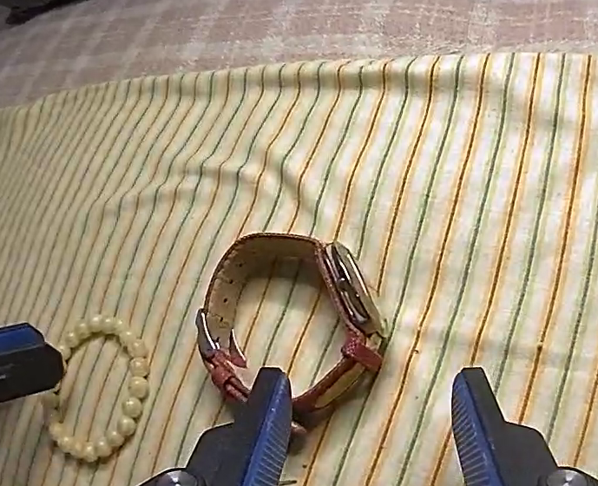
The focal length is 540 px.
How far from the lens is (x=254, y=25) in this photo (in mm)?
248

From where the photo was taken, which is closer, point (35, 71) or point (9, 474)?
point (9, 474)

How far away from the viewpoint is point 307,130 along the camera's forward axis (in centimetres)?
20.3

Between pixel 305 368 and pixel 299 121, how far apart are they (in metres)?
0.096

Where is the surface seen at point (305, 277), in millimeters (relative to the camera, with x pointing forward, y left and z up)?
(179, -2, -11)

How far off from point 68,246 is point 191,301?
0.083 metres

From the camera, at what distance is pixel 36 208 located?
26.0 cm

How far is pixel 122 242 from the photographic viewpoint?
8.74 inches

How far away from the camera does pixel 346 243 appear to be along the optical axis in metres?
0.178

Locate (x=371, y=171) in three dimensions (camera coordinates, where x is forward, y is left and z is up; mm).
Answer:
(184, -25, 25)

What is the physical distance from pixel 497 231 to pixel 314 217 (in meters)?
0.063

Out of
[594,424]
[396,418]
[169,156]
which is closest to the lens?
[594,424]

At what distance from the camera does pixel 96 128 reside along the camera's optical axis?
264 mm

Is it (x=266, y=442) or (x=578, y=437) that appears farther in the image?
(x=578, y=437)

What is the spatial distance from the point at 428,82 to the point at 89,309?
6.49 inches

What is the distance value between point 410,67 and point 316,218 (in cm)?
6.7

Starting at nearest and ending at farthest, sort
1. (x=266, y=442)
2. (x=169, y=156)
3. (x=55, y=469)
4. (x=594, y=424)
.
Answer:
(x=266, y=442) < (x=594, y=424) < (x=55, y=469) < (x=169, y=156)

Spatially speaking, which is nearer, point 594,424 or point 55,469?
point 594,424

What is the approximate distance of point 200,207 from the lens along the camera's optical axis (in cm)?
21.1

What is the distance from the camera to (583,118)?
6.20 inches

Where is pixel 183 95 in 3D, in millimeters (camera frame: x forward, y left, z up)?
(244, 56, 69)

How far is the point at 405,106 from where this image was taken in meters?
0.188
